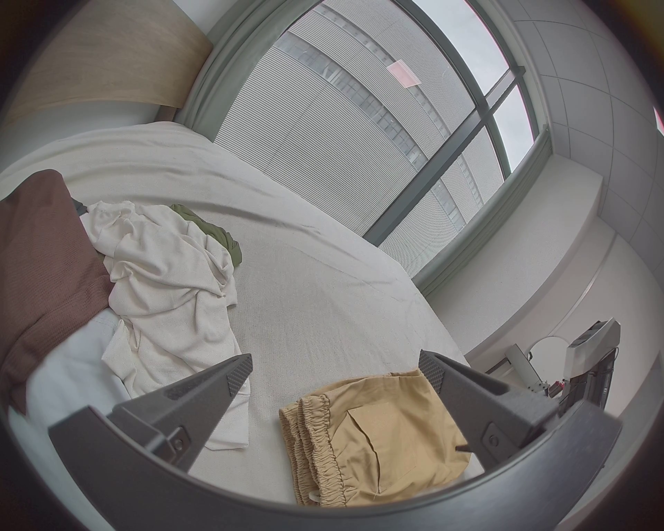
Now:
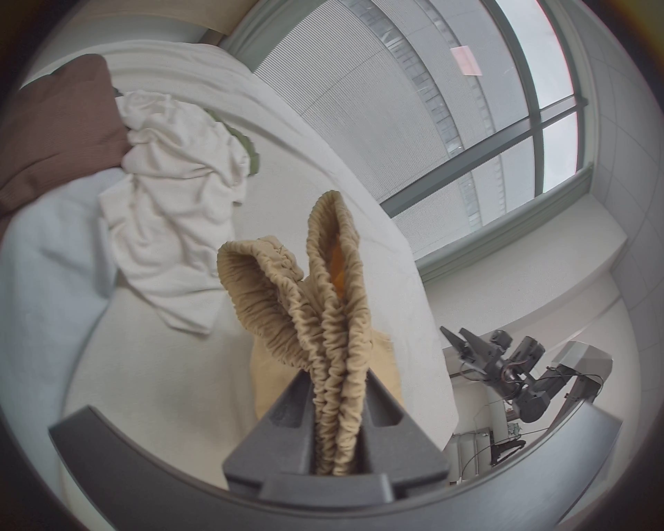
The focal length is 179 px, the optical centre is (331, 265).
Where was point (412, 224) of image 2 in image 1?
[399, 245]
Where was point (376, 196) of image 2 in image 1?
[358, 230]
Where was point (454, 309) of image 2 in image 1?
[463, 314]
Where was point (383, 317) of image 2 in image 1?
[399, 359]
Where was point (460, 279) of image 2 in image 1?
[460, 280]
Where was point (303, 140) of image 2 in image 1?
[276, 202]
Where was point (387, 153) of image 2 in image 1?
[357, 187]
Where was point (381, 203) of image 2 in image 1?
[364, 235]
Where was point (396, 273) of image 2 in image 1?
[399, 304]
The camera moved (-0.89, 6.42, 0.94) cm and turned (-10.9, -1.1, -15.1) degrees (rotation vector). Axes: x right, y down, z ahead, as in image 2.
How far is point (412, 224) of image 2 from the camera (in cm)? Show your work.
Match in image 1: (399, 245)
Lens distortion: small
With the camera's turn undone = (399, 245) rotated by (10.9, 1.1, 15.1) degrees = (413, 229)
Shift in y = 229 - 224 = 5 px, too small to triangulate
Depth: about 148.6 cm
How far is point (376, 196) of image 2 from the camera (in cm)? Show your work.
Match in image 1: (358, 230)
Lens distortion: small
With the camera's turn undone = (358, 230) rotated by (10.9, 1.1, 15.1) degrees = (376, 202)
Shift in y = 202 - 196 = 6 px, too small to triangulate
Depth: about 138.3 cm
